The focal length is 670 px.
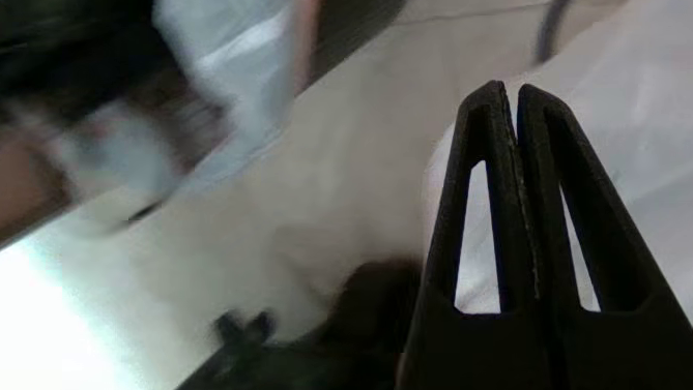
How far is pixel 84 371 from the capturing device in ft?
3.981

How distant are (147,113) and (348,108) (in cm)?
25.7

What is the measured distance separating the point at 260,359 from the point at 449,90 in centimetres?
30.0

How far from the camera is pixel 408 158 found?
0.690 meters

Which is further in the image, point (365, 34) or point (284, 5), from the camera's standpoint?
point (365, 34)

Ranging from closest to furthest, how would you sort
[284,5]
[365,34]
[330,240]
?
[284,5], [365,34], [330,240]

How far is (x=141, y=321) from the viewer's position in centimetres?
106.6

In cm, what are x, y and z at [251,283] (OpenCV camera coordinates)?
(-11.7, 11.1, 90.4)

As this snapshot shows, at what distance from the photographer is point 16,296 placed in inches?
47.35

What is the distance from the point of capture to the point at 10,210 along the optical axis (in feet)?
3.140

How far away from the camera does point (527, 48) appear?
571 millimetres

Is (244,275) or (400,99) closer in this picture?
(400,99)

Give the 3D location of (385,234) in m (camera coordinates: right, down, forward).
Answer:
(0.046, 0.042, 0.753)

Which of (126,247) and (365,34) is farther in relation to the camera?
(126,247)

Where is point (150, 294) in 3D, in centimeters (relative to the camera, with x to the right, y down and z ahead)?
(-27.0, 13.6, 102.3)

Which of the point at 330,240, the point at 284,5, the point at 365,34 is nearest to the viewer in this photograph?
the point at 284,5

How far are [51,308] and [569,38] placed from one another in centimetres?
94.9

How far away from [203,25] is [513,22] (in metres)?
0.296

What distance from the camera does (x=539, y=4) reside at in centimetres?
54.8

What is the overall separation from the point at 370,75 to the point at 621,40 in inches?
13.11

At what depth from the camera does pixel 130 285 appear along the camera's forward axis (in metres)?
1.036

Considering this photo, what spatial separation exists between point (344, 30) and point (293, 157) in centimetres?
27.8

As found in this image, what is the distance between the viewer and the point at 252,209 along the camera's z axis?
2.750 feet
